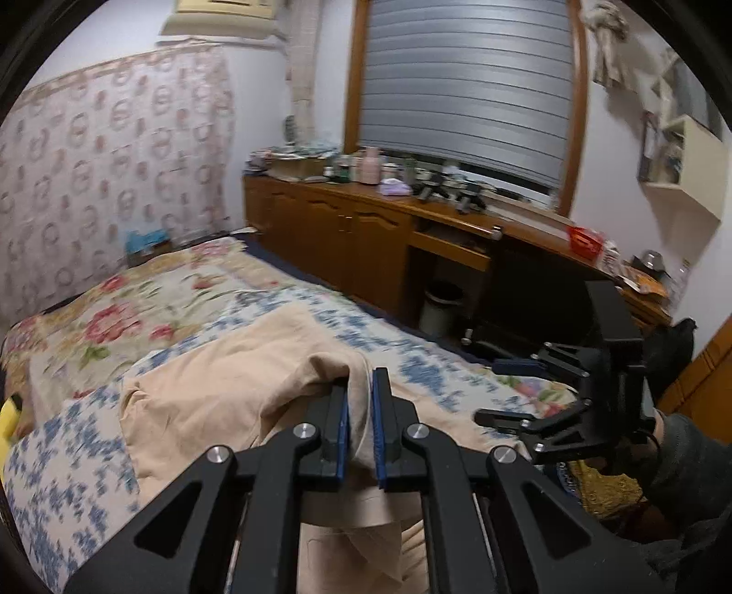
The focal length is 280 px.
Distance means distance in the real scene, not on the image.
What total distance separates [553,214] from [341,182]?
49.63 inches

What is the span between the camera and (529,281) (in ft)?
2.485

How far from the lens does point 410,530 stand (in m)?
0.179

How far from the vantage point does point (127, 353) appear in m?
0.628

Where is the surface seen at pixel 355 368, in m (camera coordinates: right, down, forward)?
(-0.003, 0.025, 0.110)

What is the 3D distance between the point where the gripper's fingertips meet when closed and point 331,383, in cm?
2.3

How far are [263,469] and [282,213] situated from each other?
192.5cm

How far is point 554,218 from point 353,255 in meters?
1.126

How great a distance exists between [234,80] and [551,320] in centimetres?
242.0

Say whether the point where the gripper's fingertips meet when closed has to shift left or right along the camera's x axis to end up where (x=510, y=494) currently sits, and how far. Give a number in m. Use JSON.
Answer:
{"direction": "right", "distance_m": 0.037}

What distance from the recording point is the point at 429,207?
1257mm

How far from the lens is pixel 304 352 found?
36.3 cm

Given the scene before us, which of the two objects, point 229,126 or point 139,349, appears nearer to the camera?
point 139,349

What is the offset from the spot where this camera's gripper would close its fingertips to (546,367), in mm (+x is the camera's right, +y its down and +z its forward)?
(189, 30, 110)

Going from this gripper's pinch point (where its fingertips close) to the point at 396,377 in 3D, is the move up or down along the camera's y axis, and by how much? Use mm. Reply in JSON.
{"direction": "down", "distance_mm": 60}

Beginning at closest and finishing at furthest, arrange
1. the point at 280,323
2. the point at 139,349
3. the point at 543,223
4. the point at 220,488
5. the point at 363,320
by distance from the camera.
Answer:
1. the point at 220,488
2. the point at 280,323
3. the point at 363,320
4. the point at 139,349
5. the point at 543,223

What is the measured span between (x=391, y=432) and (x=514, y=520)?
0.151ft

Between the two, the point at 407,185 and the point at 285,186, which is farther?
the point at 285,186

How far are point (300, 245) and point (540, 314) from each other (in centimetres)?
148.3

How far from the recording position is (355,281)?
1630 mm

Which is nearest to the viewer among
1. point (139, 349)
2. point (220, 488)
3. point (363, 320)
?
point (220, 488)

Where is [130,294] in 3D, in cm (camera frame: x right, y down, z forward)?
(-98.1, -4.4, 89.0)

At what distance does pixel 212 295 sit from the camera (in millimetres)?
936

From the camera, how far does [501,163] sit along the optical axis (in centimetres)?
127.4

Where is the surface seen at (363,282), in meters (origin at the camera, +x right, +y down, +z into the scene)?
(0.002, -0.123, 1.587)

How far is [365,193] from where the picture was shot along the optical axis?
4.628 feet

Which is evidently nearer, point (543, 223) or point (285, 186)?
point (543, 223)
